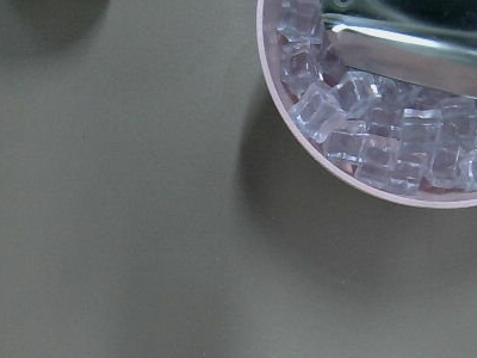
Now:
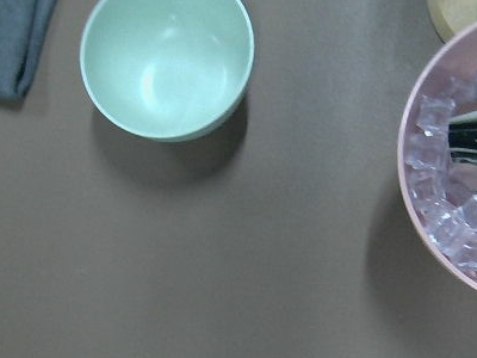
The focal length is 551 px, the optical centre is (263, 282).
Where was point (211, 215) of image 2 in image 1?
[66, 91]
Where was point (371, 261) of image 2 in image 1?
[245, 154]
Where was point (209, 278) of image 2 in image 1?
[61, 165]
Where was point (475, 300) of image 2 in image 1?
[355, 203]
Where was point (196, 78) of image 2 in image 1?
out of view
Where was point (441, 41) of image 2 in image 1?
out of view
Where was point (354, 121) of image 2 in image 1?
out of view
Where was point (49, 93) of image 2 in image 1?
out of view
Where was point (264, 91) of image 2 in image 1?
out of view
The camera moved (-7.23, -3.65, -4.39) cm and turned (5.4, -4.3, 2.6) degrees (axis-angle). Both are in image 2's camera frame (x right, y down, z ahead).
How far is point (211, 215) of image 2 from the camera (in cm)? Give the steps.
Same point in image 1: (66, 91)
Lens distortion: small
Without the rotation = (66, 91) rotated by (-5.4, 4.3, -2.6) degrees = (109, 159)
Parallax in x = 109 - 211 = -102 px
Pixels from centre = 109 - 263 = -154 px
Depth = (focal length * move right - pixels from centre * move ahead) / parallax = (551 * (-7.23) - (-154) * (-4.39)) / (-102) = (-3983.73 - 676.06) / (-102) = -4659.79 / (-102) = 45.7 cm
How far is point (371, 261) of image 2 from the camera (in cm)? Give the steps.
Same point in image 1: (245, 154)
Lens distortion: small
Without the rotation = (245, 154) rotated by (-5.4, 4.3, -2.6) degrees = (282, 208)
Parallax in x = 282 - 371 = -89 px
Pixels from centre = 282 - 263 = 19 px
Depth = (focal length * move right - pixels from centre * move ahead) / parallax = (551 * (-7.23) - 19 * (-4.39)) / (-89) = (-3983.73 - (-83.41)) / (-89) = -3900.32 / (-89) = 43.8 cm
